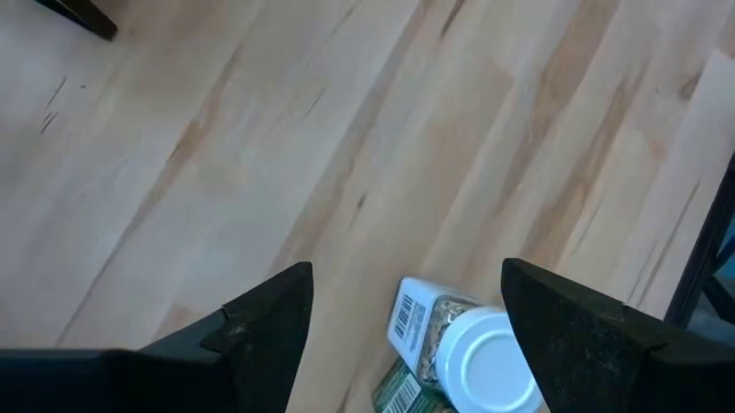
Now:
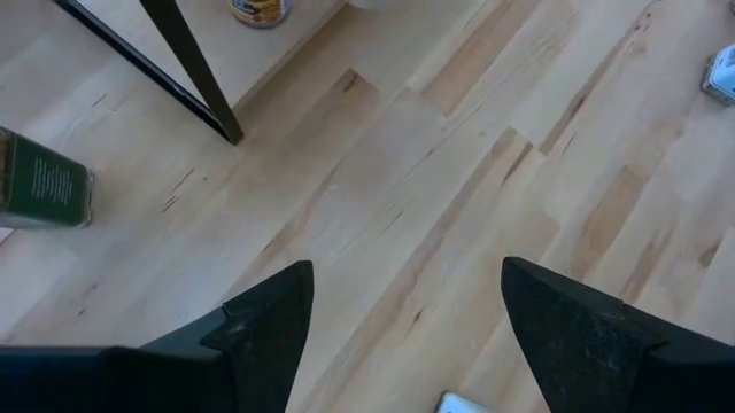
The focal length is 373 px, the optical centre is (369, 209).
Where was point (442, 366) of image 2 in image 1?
[398, 252]
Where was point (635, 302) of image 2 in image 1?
[609, 151]
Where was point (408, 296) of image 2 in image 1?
[347, 182]
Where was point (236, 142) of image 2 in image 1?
[110, 38]
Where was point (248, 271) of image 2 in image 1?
[158, 183]
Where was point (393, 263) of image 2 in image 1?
[323, 148]
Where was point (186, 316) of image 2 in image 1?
[98, 242]
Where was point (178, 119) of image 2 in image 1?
[31, 19]
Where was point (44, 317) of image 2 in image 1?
out of view
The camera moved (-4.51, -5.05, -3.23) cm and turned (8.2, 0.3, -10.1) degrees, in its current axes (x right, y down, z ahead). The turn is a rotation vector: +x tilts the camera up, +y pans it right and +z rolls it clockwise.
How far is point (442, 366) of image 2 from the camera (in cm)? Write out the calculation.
Match in image 1: (398, 252)
Lens distortion: small
Without the rotation = (398, 252) rotated by (-8.2, -0.3, 10.1) degrees = (384, 312)
Disparity in x = 384 - 442 = -58 px
Pixels from centre = 384 - 369 = 15 px
Depth = (focal length * move right - pixels from centre * move ahead) / disparity = (373 * (-4.51) - 15 * (-3.23)) / (-58) = (-1682.23 - (-48.45)) / (-58) = -1633.78 / (-58) = 28.2 cm
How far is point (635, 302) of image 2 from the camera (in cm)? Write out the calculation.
Match in image 1: (609, 151)
Lens distortion: small
Without the rotation = (609, 151) rotated by (-8.2, -0.3, 10.1) degrees = (607, 247)
Disparity in y = 247 - 302 = -55 px
Pixels from centre = 247 - 209 = 38 px
Depth = (focal length * move down - pixels from centre * move ahead) / disparity = (373 * (-5.05) - 38 * (-3.23)) / (-55) = (-1883.65 - (-122.74)) / (-55) = -1760.91 / (-55) = 32.0 cm
